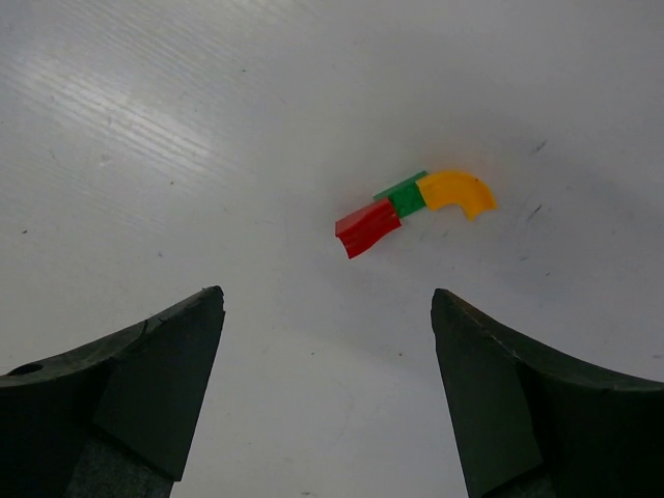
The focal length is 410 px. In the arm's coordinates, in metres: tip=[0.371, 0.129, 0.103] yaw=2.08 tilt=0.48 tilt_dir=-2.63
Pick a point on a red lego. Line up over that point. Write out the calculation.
Red lego: pixel (369, 223)
Spot straight below the gripper: (332, 224)
Error right in the image ≈ 0.020 m
Error up in the image ≈ 0.003 m
Image right, in the arm's axes = (cos(yaw), sin(yaw)) = (cos(2.08), sin(2.08)) = (-0.487, 0.873)
Image up, in the arm's axes = (-sin(yaw), cos(yaw)) = (-0.873, -0.487)
Move = error right × image right + error up × image up = 0.020 × (-0.487, 0.873) + 0.003 × (-0.873, -0.487) = (-0.012, 0.016) m
Goal = tip + move = (0.371, 0.129) + (-0.012, 0.016) = (0.359, 0.145) m
Distance to move = √((-0.012)² + 0.016²) = 0.02000 m
Lined up already (within 0.02 m)? 0.02000 ≥ 0.02, so no
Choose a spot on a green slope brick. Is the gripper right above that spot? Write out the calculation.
Green slope brick: pixel (405, 196)
Spot straight below the gripper: (332, 224)
Error right in the image ≈ 0.039 m
Error up in the image ≈ 0.015 m
Image right, in the arm's axes = (cos(yaw), sin(yaw)) = (cos(2.08), sin(2.08)) = (-0.487, 0.873)
Image up, in the arm's axes = (-sin(yaw), cos(yaw)) = (-0.873, -0.487)
Move = error right × image right + error up × image up = 0.039 × (-0.487, 0.873) + 0.015 × (-0.873, -0.487) = (-0.032, 0.027) m
Goal = tip + move = (0.371, 0.129) + (-0.032, 0.027) = (0.339, 0.156) m
Distance to move = √((-0.032)² + 0.027²) = 0.042 m
Lined up (within 0.02 m)? 0.042 ≥ 0.02, so no
